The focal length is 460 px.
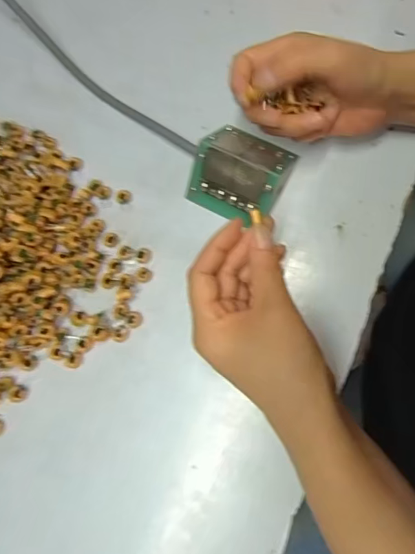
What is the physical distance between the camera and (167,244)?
1.207 ft

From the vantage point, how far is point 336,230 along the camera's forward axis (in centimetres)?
34.9

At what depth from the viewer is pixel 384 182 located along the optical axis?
346 millimetres

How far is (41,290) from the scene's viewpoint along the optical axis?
1.180 feet

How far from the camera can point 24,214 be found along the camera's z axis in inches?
14.13

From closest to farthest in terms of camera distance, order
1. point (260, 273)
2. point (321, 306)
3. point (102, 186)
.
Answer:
point (260, 273) < point (321, 306) < point (102, 186)

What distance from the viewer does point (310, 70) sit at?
0.27 m

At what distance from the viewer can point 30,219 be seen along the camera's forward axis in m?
0.36

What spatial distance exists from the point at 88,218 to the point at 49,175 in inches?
2.04

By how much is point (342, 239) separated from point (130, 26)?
11.23 inches

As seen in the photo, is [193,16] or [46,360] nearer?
[46,360]

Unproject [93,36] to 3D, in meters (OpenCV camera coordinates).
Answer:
(-0.109, -0.229, 0.413)

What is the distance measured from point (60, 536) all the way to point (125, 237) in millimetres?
200

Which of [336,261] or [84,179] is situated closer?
[336,261]

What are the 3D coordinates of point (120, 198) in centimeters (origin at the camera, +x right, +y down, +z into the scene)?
(-6.9, -6.6, 37.4)

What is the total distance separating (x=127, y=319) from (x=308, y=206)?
0.530ft

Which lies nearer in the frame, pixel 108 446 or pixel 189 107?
pixel 108 446

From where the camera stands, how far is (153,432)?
1.134 ft

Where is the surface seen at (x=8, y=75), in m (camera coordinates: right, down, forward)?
(-0.181, -0.186, 0.411)

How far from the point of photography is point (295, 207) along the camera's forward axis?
1.156ft

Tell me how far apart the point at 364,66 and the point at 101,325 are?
0.860 ft

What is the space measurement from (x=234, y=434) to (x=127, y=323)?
10.9cm

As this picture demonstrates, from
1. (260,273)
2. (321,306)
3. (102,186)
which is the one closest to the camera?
(260,273)
